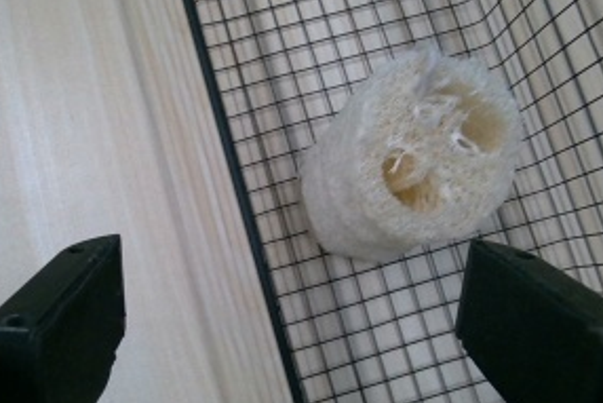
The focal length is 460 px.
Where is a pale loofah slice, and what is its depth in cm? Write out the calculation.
Location: (412, 155)
Opposite edges: (349, 101), (476, 228)
Size in pixels = √((476 - 349)² + (228 - 101)²) = 180 px
True size ≈ 5.9 cm
Distance from the camera = focal length · true size / size in pixels = 460 · 5.9 / 180 = 15.1 cm
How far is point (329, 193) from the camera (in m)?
0.167
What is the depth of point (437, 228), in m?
0.147
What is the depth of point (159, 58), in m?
0.236
